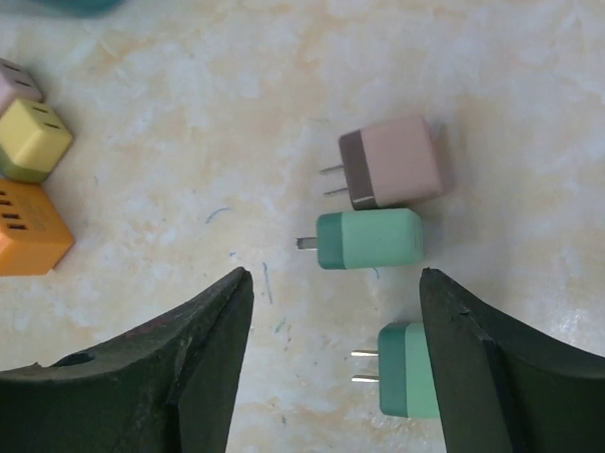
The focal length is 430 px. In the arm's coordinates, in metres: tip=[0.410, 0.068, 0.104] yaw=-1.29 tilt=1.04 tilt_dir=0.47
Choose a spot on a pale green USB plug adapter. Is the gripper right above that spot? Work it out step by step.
Pale green USB plug adapter: pixel (405, 378)
Where the gripper would land: (392, 275)
Gap right in the image ≈ 0.010 m
Gap up in the image ≈ -0.047 m
Image right, in the arm's axes = (cos(yaw), sin(yaw)) = (cos(-1.29), sin(-1.29)) = (0.277, -0.961)
Image up, in the arm's axes = (-sin(yaw), cos(yaw)) = (0.961, 0.277)
Move = gap right * image right + gap up * image up = 0.010 * (0.277, -0.961) + (-0.047) * (0.961, 0.277) = (-0.042, -0.023) m
Goal = tip + move = (0.410, 0.068) + (-0.042, -0.023) = (0.368, 0.045) m
Length of the move = sqrt((-0.042)^2 + (-0.023)^2) = 0.048 m
Lined up (within 0.02 m)? 0.048 >= 0.02, so no
